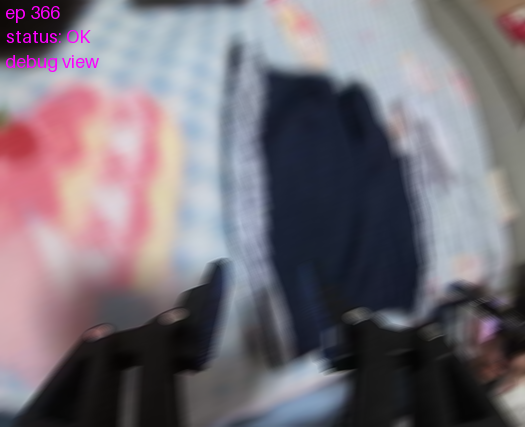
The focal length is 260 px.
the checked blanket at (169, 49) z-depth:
17 centimetres
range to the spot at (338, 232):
23 centimetres
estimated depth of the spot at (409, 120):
39 centimetres
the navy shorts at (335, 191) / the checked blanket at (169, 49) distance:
20 centimetres
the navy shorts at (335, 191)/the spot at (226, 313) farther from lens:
the navy shorts at (335, 191)
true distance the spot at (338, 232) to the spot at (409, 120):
32 centimetres
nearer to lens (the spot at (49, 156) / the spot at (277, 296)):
the spot at (49, 156)
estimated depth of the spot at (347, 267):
23 centimetres
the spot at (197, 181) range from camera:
16 centimetres
